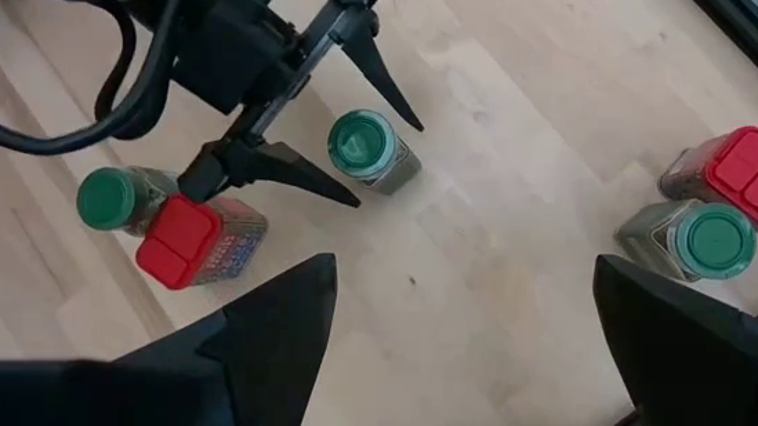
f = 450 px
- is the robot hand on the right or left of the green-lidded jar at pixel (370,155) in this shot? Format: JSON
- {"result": "right"}
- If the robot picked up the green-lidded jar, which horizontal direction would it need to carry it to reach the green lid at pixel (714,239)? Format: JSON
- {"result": "right"}
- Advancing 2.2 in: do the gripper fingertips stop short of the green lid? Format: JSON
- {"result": true}
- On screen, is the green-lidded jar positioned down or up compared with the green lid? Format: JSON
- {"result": "up"}
